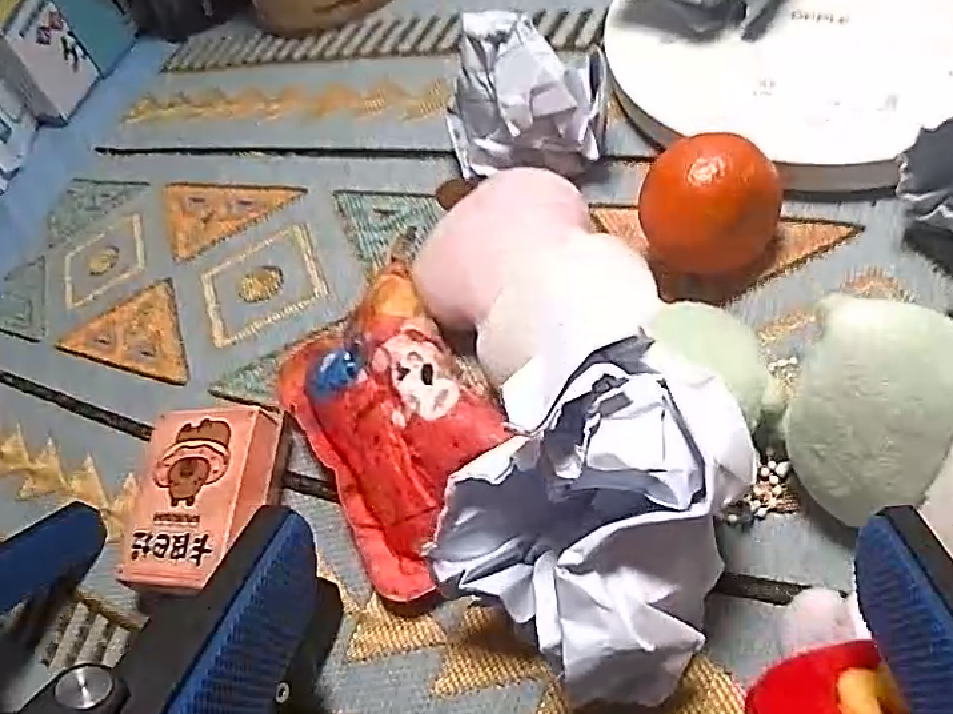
### Should the operator aim the camera further right or left to frame the orange at (712, 192) in the middle?
right

### To put the orange at (712, 192) at the image centre by sliding the object itself, should it move right or left?
left

